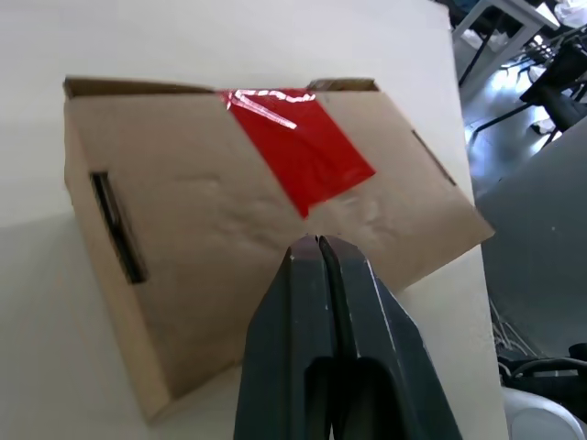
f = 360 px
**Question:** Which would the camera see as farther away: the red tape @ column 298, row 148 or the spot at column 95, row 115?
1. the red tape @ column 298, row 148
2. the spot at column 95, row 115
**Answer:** 1

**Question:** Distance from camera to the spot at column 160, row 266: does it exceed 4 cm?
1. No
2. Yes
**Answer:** 2

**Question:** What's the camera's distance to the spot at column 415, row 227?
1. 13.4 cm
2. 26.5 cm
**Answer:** 1

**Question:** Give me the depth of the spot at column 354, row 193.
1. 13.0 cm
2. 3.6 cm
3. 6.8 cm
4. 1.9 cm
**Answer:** 1

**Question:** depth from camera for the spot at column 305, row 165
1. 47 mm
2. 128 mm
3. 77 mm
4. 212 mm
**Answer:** 2

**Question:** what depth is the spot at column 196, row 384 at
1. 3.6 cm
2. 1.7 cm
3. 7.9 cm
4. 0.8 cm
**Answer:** 3

